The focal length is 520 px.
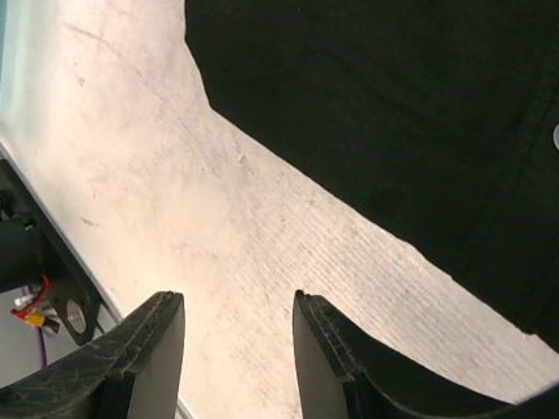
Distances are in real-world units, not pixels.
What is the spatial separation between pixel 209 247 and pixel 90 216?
14.0cm

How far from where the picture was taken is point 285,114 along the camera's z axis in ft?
0.72

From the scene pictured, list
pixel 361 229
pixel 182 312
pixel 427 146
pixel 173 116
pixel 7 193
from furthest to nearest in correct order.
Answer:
pixel 7 193 > pixel 173 116 > pixel 361 229 > pixel 427 146 > pixel 182 312

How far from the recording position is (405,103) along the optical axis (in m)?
0.17

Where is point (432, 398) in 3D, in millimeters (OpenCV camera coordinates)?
(21, 26, 71)

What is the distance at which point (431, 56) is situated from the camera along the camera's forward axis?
164 mm

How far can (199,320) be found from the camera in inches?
12.06

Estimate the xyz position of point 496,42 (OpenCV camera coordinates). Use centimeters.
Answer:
(6.1, -4.7, 15.1)

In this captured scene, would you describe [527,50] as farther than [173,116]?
No

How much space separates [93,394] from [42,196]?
41.0 centimetres

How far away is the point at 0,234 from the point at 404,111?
37.1cm

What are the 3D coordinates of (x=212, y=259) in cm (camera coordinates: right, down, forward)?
(-3.8, 2.8, 28.4)

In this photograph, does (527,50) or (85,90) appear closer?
(527,50)

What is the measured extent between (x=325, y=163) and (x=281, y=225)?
4.4 cm

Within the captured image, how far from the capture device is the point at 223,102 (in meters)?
0.25

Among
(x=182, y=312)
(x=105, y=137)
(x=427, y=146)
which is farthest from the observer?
(x=105, y=137)

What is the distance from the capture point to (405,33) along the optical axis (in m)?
0.17

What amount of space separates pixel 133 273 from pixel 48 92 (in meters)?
0.16

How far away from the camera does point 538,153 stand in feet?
0.49

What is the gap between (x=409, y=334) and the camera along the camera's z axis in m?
0.20

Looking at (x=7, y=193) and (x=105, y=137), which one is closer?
(x=105, y=137)

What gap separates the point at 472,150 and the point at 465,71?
0.078 feet

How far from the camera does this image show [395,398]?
70 mm
